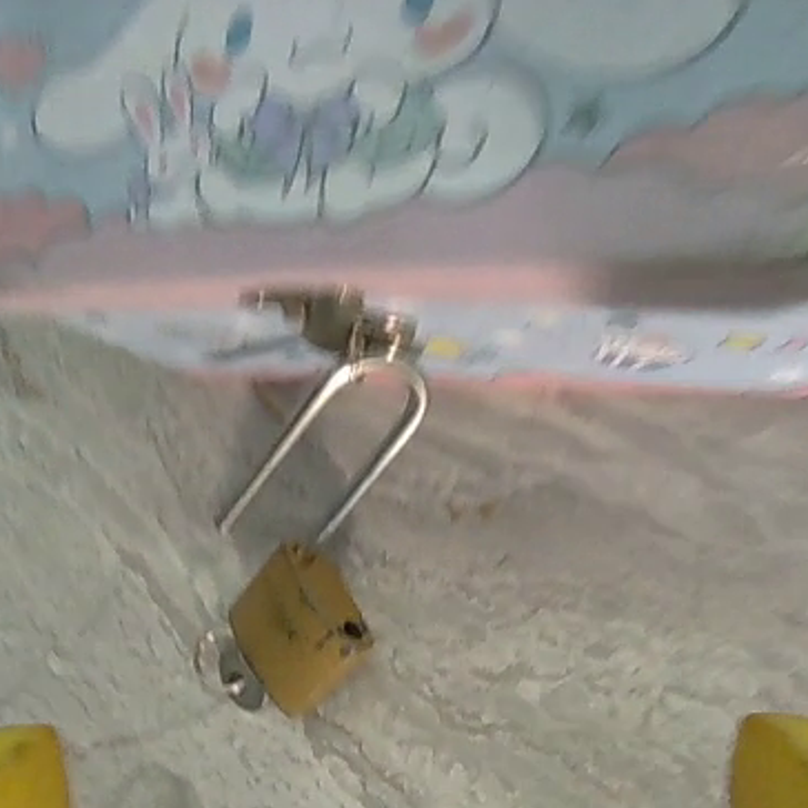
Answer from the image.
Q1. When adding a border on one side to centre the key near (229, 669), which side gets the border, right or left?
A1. Left

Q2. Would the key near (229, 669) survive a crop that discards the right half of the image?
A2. Yes

